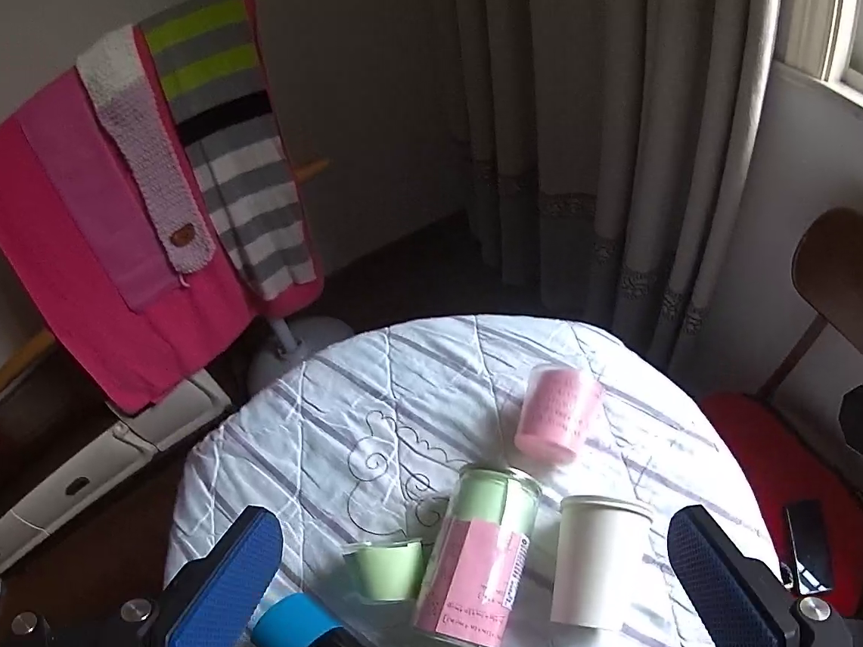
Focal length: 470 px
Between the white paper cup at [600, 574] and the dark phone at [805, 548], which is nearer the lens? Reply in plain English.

The white paper cup is closest.

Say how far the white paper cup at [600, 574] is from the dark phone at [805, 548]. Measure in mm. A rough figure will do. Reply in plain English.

527 mm or so.

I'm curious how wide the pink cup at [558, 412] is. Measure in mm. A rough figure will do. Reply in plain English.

Something like 59 mm.

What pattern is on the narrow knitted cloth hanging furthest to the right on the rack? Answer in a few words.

Horizontal stripes

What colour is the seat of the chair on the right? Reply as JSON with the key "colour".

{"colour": "red"}

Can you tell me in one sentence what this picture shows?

A round table with a quilted cover holds several cups and a cylindrical container, with textiles hanging behind it, curtains at the back and a chair to the right.

